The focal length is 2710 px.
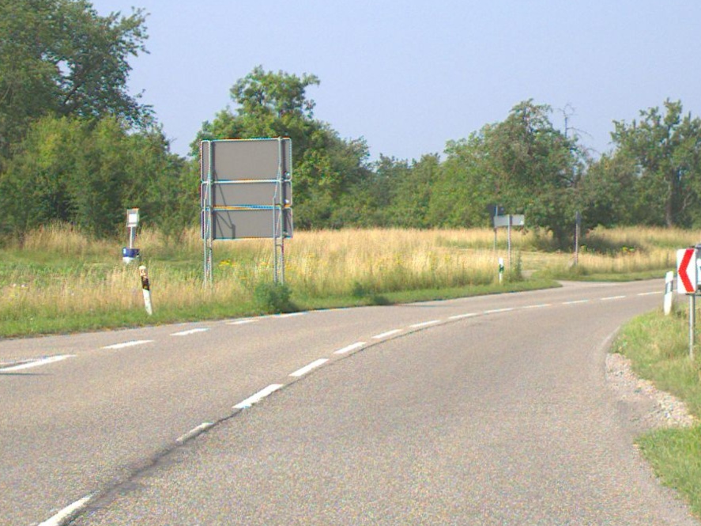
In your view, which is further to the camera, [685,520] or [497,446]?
[497,446]

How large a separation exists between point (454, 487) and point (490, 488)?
0.24 metres

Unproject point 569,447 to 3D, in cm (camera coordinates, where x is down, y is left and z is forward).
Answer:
(143, -171, 2119)

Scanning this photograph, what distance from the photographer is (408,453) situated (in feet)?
65.9

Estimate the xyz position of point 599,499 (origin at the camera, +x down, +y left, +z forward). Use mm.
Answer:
(1442, -1531, 16654)

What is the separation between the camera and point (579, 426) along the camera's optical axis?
77.3 feet

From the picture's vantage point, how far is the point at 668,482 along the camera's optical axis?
58.6ft

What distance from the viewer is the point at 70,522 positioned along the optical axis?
48.9ft

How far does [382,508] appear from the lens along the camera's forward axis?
15.8 meters

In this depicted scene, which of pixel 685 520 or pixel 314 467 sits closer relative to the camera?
pixel 685 520

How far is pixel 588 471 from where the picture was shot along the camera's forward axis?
18780 millimetres

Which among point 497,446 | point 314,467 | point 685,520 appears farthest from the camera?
point 497,446

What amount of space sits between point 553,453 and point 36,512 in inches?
233

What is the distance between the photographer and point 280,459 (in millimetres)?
19574

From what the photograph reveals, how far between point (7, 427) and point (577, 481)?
580cm

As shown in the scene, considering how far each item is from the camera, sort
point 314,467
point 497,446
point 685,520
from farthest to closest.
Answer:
point 497,446, point 314,467, point 685,520

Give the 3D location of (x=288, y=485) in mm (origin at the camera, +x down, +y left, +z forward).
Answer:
(1418, 395, 17383)

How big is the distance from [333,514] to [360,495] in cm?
126

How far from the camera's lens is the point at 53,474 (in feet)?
58.8

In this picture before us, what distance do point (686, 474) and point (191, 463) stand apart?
3542 millimetres

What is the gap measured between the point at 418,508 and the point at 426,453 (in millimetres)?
4266

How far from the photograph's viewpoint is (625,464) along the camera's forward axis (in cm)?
1946
